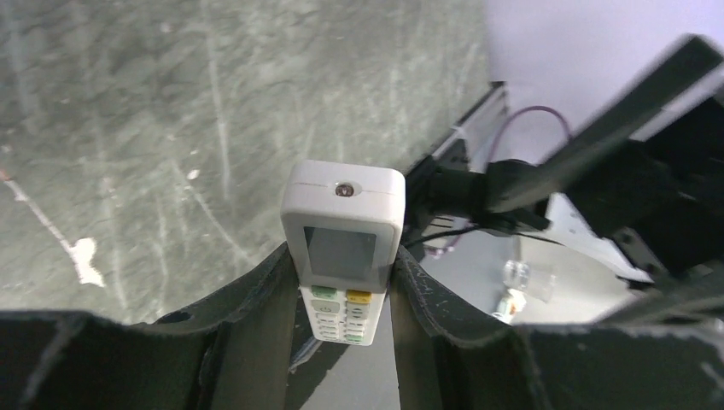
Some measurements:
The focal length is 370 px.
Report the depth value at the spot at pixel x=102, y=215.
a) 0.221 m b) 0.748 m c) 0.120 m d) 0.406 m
a)
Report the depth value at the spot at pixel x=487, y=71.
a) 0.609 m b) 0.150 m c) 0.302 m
a)
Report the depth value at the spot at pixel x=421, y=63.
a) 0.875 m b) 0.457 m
b)
